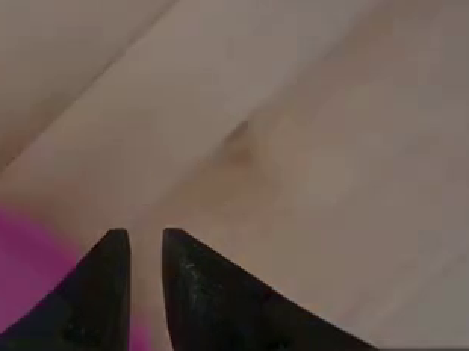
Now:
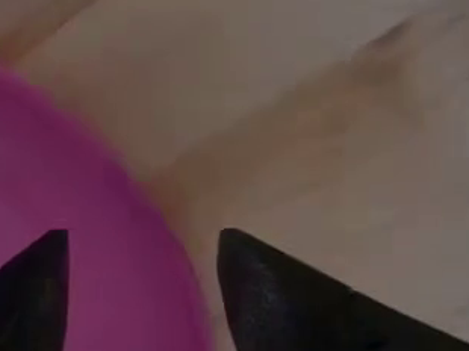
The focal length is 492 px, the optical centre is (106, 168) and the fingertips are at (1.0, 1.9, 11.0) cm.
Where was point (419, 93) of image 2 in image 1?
[274, 164]
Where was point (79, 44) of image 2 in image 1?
[32, 168]
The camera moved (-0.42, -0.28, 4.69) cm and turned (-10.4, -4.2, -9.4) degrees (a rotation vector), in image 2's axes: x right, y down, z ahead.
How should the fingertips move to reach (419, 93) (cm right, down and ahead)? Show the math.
Same point in image 1: (274, 164)
Lens distortion: small
With the camera's turn undone = (274, 164) rotated by (10.4, 4.2, 9.4) degrees = (324, 105)
Disparity in x = 324 − 419 = -95 px
Pixels from centre = 324 − 106 = 218 px
Depth = (focal length × move right − pixels from centre × move ahead) ÷ disparity = (492 × (-0.42) − 218 × 4.69) ÷ (-95) = (-206.64 − 1022.42) ÷ (-95) = -1229.06 ÷ (-95) = 12.9 cm
Right of the camera = (x − centre x) × depth ÷ focal length = (419 − 106) × 12.9 ÷ 492 = 8.2 cm
Down from the camera = (y − centre y) × depth ÷ focal length = (93 − 168) × 12.9 ÷ 492 = -2.0 cm
Offset = (right, down, depth) − fingertips = (8.2, -2.0, 12.9) − (1.0, 1.9, 11.0) = (7.2, -3.9, 1.9) cm
Between the fingers? no
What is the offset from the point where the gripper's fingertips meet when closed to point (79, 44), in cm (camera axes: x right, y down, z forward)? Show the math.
Same point in image 1: (32, 168)
Lens distortion: small
With the camera's turn undone = (32, 168) rotated by (10.4, 4.2, 9.4) degrees = (76, 69)
Disparity in y = 69 − 44 = 25 px
Pixels from centre = 69 − 168 = -99 px
Depth = (focal length × move down − pixels from centre × move ahead) ÷ disparity = (492 × (-0.28) − (-99) × 4.69) ÷ 25 = (-137.76 − (-464.31)) ÷ 25 = 326.55 ÷ 25 = 13.1 cm
Right of the camera = (x − centre x) × depth ÷ focal length = (79 − 106) × 13.1 ÷ 492 = -0.7 cm
Down from the camera = (y − centre y) × depth ÷ focal length = (44 − 168) × 13.1 ÷ 492 = -3.3 cm
Offset = (right, down, depth) − fingertips = (-0.7, -3.3, 13.1) − (1.0, 1.9, 11.0) = (-1.7, -5.2, 2.1) cm
Between the fingers? no
